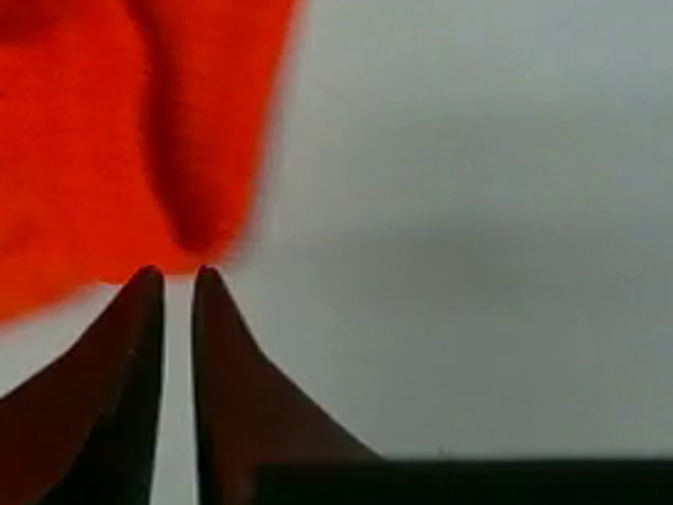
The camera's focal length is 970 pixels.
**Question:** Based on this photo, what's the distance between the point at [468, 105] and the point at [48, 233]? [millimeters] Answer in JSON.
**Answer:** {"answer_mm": 122}

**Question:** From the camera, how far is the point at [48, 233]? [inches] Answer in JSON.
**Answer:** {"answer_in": 10.6}

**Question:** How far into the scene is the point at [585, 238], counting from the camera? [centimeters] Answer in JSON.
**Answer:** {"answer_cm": 27.2}

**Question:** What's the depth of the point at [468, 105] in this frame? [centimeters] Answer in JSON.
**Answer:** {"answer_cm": 26.1}

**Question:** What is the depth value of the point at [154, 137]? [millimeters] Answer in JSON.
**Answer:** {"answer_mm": 263}

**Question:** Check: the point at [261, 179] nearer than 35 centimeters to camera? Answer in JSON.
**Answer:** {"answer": true}

